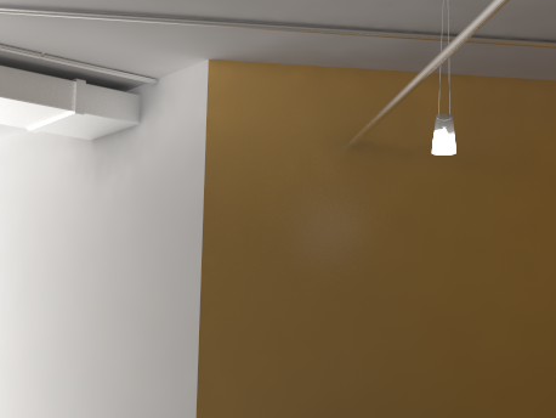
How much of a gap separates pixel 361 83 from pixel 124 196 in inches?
103

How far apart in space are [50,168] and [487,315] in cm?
523

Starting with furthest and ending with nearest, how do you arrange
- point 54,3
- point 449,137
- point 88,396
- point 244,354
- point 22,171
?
point 22,171 > point 88,396 > point 244,354 > point 54,3 > point 449,137

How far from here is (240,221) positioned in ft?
31.9

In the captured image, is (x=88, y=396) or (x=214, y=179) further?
(x=88, y=396)

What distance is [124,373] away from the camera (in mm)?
10410

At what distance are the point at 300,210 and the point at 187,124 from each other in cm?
134

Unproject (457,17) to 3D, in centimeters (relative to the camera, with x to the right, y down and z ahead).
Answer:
(141, -150, 873)

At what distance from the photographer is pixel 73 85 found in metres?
10.3

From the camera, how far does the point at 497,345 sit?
9.92 m

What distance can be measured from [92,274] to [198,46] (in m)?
2.90

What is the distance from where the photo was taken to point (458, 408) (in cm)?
977

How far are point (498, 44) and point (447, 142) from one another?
1720 mm

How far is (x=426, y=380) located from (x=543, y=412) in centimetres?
112

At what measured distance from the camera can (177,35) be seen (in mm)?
9258

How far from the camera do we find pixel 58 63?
1011 cm

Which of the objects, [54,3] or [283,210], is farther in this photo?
[283,210]

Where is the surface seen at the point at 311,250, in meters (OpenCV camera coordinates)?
(0.30, 0.38, 9.79)

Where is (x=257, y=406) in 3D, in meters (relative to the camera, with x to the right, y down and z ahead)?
(-0.18, 1.75, 9.49)

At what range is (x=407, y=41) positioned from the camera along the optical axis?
9339 mm

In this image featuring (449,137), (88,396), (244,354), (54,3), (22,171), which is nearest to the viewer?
(449,137)

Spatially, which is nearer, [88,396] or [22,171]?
[88,396]

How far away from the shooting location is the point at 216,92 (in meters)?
9.87
